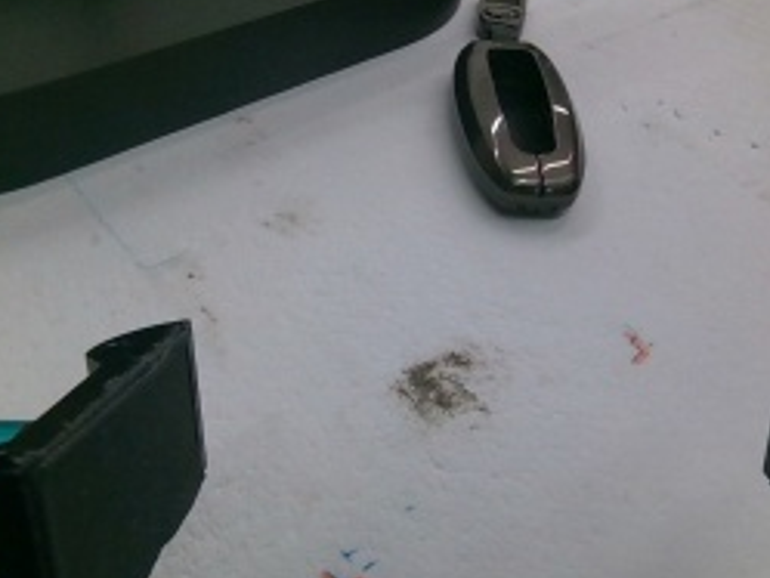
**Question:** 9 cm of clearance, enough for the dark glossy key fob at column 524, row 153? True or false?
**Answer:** true

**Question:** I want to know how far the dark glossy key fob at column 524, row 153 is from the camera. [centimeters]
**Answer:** 21.1 cm from the camera.

